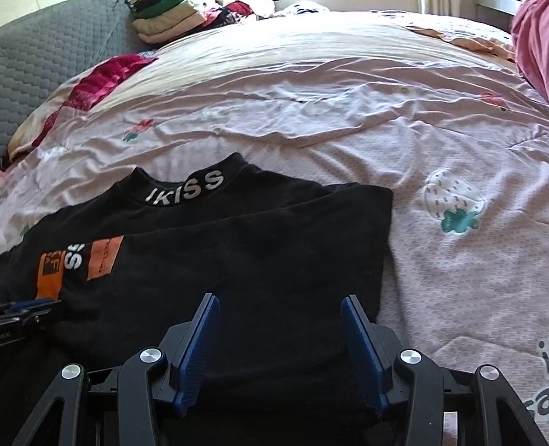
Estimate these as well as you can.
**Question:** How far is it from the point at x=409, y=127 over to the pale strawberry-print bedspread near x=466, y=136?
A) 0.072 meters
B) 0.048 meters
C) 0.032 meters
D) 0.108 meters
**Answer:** A

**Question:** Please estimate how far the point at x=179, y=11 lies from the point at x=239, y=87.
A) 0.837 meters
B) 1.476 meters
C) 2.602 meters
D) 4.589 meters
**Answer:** B

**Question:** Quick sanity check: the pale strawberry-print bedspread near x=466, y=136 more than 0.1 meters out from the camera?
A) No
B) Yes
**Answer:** B

